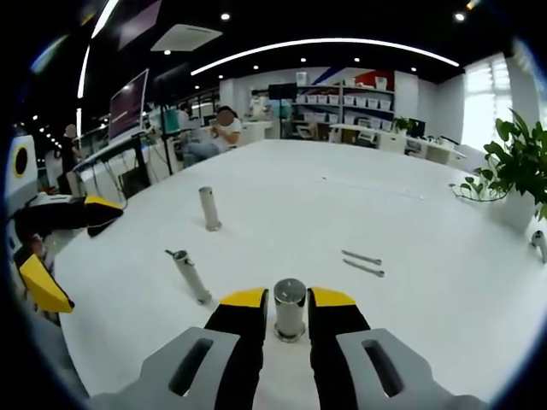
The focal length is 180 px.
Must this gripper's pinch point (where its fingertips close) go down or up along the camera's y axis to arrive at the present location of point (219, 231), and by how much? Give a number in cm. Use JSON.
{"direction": "up", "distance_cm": 2.9}

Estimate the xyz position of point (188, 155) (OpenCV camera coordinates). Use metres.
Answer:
(-1.185, -0.671, 2.012)

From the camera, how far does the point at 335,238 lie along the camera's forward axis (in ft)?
0.774

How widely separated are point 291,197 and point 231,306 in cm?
28.3

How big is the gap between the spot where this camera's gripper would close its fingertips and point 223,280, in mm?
87

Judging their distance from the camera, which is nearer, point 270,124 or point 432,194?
point 432,194

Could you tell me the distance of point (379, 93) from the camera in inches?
143.72

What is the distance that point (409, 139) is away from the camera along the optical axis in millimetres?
2210

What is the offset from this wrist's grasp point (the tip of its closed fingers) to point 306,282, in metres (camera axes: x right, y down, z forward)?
(0.021, 0.014, 0.051)

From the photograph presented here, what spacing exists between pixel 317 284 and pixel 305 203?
176 mm

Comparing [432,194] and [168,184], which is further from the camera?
[168,184]

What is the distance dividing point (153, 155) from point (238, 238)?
196.4 centimetres

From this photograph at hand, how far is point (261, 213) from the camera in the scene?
301 mm

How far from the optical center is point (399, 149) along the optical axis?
223.5cm

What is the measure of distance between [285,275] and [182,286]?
11.6cm

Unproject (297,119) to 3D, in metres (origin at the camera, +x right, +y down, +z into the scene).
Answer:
(0.446, -2.544, 4.692)

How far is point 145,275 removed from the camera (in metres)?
0.171

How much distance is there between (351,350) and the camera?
4.5 centimetres

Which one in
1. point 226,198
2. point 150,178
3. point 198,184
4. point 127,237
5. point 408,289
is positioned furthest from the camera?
point 150,178

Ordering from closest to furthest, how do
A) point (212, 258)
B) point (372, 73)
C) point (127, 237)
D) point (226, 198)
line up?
point (212, 258) < point (127, 237) < point (226, 198) < point (372, 73)

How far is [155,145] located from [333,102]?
4543 mm

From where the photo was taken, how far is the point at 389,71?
3267 millimetres

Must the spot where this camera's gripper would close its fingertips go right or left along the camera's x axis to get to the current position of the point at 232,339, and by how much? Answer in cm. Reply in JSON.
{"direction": "left", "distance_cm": 2.4}

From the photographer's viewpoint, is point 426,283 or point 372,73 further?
point 372,73

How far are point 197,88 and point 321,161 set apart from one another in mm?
6637

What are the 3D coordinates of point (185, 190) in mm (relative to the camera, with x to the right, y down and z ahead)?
(-243, -47, 407)

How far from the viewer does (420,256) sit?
18.7 centimetres
